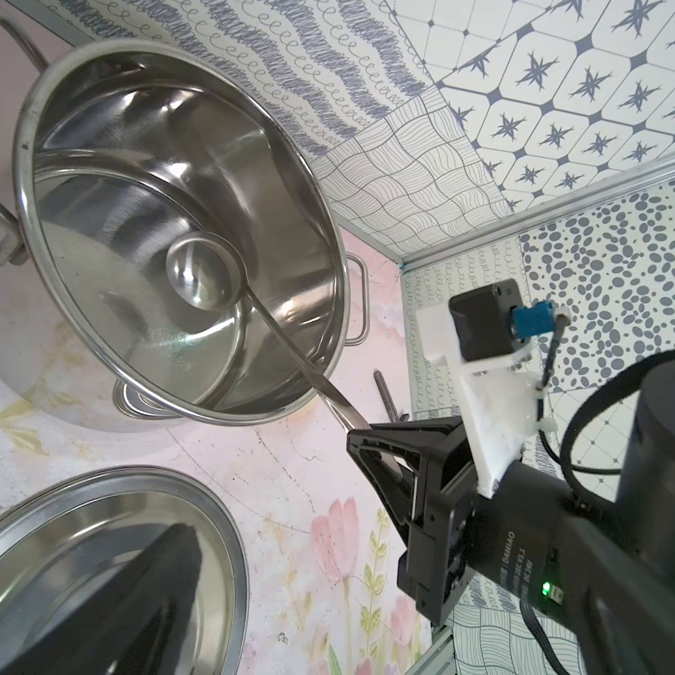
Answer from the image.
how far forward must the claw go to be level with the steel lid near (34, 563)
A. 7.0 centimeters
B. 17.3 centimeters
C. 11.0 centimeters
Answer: C
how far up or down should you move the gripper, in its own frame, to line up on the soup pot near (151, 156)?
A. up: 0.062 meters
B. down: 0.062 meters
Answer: A
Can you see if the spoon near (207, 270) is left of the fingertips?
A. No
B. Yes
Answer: B
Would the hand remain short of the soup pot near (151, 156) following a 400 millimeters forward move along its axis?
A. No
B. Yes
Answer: A
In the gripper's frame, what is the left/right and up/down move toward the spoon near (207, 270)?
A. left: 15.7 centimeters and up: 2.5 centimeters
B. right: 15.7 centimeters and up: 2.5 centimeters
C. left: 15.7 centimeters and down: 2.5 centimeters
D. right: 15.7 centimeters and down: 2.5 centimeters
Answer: C
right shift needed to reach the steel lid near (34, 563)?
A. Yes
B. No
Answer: B
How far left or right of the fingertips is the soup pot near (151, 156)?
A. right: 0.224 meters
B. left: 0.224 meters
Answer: B
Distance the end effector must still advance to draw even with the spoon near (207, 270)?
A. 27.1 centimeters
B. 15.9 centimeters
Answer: A
